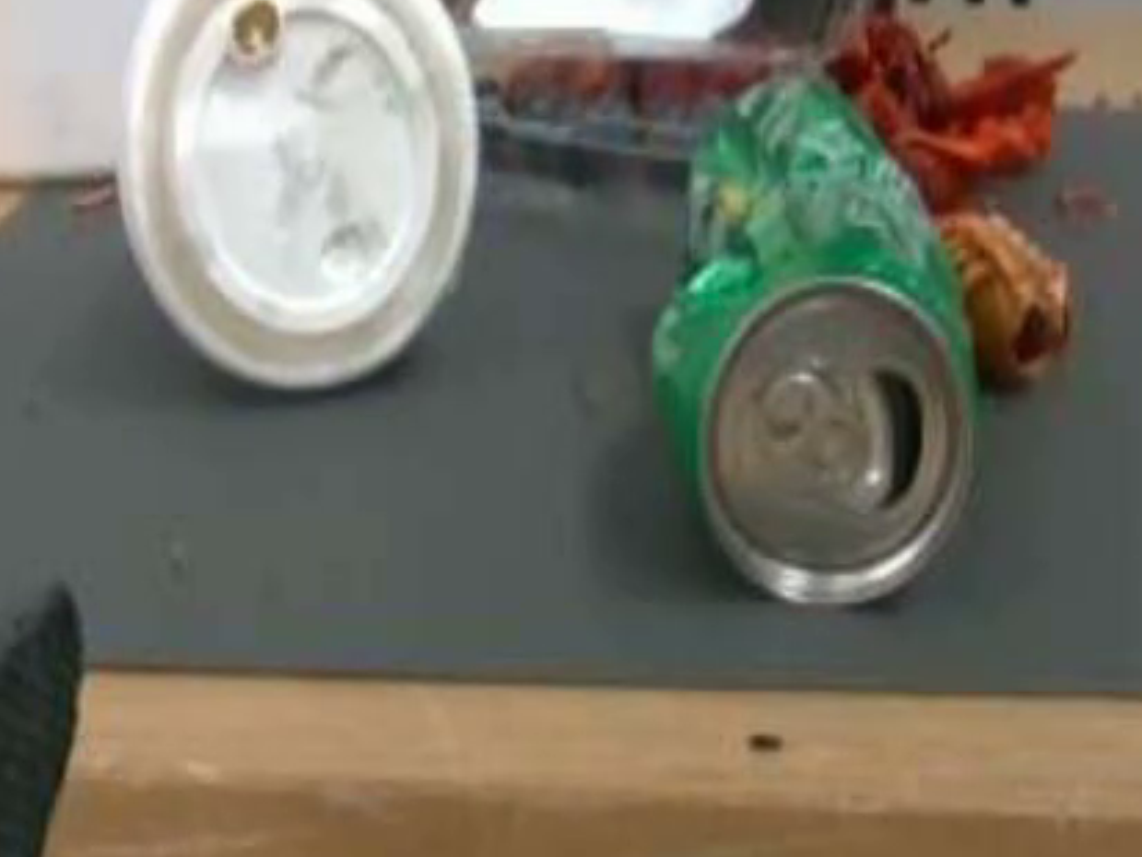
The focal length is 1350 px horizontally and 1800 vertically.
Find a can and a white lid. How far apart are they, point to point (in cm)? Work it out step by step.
Can: pixel (811, 355), depth ≈ 26.1 cm
White lid: pixel (294, 181), depth ≈ 33.4 cm
Offset across the image ≈ 11.8 cm
Depth offset = 33.4 - 26.1 = 7.3 cm
Total distance = sqrt(offset across the image^2 + depth offset^2) = sqrt(11.8^2 + 7.3^2) = 13.9 cm
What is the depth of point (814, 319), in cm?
25.8
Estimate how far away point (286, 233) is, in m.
0.336
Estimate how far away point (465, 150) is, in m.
0.349
